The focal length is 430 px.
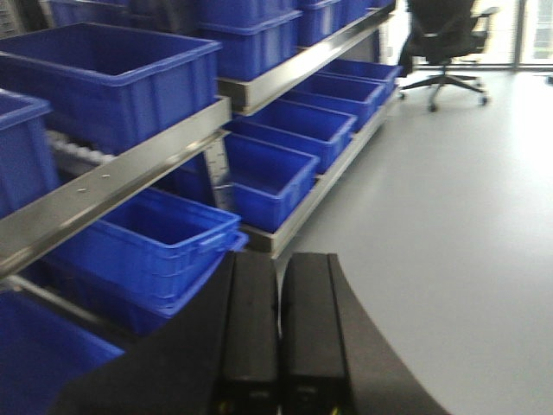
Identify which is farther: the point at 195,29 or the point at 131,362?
the point at 195,29

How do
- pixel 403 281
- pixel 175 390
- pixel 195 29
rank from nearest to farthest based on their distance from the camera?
1. pixel 175 390
2. pixel 195 29
3. pixel 403 281

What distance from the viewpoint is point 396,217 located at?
6.139ft

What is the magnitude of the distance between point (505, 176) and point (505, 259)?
624 millimetres

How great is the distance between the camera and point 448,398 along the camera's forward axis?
1.14m

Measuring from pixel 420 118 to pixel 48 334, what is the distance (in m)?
2.50

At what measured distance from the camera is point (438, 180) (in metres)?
2.09

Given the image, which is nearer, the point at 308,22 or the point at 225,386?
the point at 225,386

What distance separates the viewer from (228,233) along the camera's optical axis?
1.22 meters

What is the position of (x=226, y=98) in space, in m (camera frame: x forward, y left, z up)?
(1.149, 0.106, 0.241)

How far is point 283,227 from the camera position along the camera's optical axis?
1.52 meters

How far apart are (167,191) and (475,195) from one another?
1361 mm

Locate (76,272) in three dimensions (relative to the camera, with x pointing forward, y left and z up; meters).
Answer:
(1.021, 0.451, -0.200)

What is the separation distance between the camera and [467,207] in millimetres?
1862

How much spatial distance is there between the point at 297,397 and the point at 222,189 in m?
1.34

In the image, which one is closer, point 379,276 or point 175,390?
point 175,390

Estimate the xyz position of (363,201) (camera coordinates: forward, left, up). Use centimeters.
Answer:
(201.6, -45.7, -6.3)

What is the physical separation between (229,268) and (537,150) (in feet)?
8.24

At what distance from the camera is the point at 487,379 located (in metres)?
1.17

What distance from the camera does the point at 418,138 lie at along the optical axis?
2.52 meters

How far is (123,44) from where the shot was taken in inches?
42.19

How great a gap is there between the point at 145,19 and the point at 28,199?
53.7cm

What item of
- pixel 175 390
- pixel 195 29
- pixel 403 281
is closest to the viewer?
pixel 175 390
